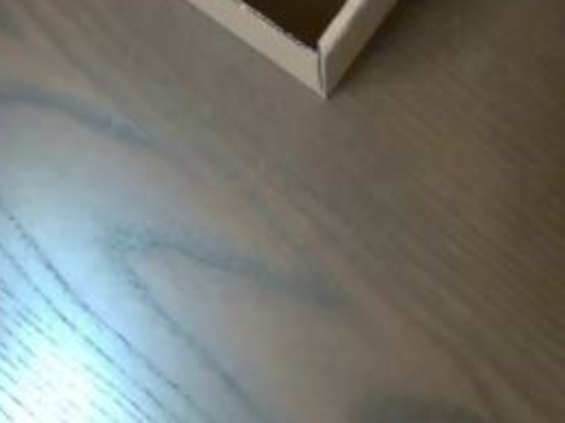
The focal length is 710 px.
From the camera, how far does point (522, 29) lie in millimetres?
304

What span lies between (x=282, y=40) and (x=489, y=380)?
18.1cm

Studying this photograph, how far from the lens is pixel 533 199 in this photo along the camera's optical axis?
306 millimetres

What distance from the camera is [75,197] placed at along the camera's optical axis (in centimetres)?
31.9

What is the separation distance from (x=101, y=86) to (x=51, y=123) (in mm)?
29

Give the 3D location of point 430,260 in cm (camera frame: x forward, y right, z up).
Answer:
(31.0, 6.4, -2.2)

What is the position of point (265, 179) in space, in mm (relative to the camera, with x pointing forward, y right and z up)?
(313, -8, 13)

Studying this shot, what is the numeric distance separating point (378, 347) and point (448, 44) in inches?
5.23

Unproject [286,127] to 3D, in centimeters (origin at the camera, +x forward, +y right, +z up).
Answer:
(31.2, 0.1, 3.6)

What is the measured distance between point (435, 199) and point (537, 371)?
87mm

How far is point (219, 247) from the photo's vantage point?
31.6 cm

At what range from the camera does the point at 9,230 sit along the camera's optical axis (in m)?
0.322

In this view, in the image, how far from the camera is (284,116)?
0.312 meters

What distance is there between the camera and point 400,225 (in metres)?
0.310

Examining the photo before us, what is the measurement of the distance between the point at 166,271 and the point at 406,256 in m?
0.107

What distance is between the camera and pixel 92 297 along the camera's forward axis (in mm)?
320

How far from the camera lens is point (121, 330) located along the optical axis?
12.59 inches

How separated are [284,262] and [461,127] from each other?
9.5 centimetres
